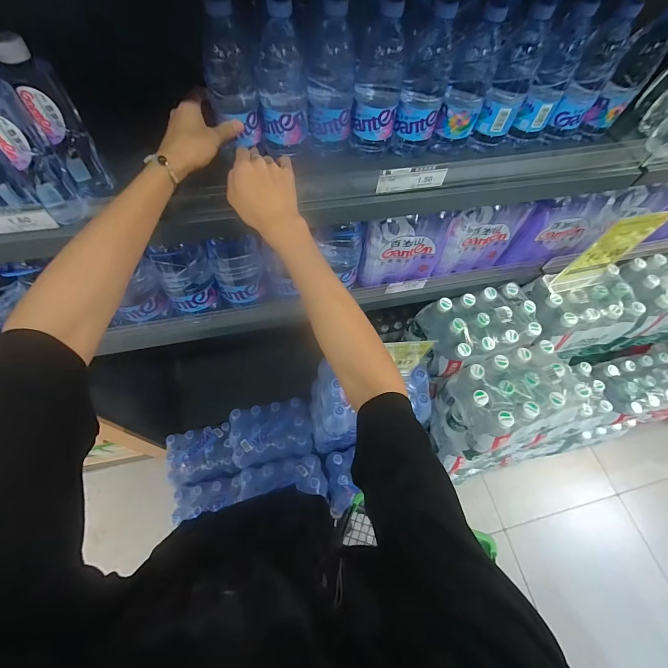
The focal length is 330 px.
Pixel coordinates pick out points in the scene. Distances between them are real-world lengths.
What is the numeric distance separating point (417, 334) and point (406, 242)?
291 mm

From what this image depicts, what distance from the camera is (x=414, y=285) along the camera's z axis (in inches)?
31.37

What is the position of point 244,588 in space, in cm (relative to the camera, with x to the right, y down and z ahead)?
(-7.5, 21.2, 28.1)

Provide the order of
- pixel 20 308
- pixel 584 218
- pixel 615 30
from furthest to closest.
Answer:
pixel 584 218
pixel 615 30
pixel 20 308

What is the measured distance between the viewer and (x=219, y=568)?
12.72 inches

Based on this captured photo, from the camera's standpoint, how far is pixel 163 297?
0.68 m

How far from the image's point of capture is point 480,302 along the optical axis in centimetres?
81.5

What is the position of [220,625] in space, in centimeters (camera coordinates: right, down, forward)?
(-7.8, 20.1, 23.2)

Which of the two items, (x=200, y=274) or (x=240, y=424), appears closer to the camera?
(x=200, y=274)

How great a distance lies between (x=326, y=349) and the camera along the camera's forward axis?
0.42m

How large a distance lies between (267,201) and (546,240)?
26.51 inches

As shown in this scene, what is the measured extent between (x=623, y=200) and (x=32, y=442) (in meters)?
1.04

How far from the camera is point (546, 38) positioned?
1.524 ft

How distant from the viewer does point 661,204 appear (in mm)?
737

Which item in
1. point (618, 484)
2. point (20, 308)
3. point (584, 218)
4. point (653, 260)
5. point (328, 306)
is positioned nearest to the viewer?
point (20, 308)

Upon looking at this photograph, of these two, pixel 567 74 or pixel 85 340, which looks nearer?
pixel 85 340

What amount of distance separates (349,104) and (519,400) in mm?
628

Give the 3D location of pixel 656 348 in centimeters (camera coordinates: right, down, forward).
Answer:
(101.2, 4.3, 105.0)

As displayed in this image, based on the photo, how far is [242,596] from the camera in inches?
10.56

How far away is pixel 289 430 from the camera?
1106mm

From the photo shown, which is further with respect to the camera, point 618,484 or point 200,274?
point 618,484

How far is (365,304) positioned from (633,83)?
0.60m

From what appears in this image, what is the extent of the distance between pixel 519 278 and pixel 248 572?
875mm
